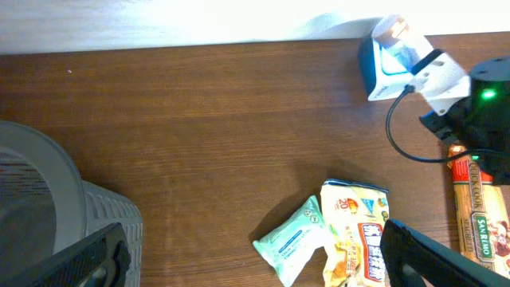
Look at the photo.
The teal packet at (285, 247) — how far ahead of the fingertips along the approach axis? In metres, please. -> 0.227 m more.
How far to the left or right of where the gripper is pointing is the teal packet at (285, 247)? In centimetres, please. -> About 4.7 cm right.
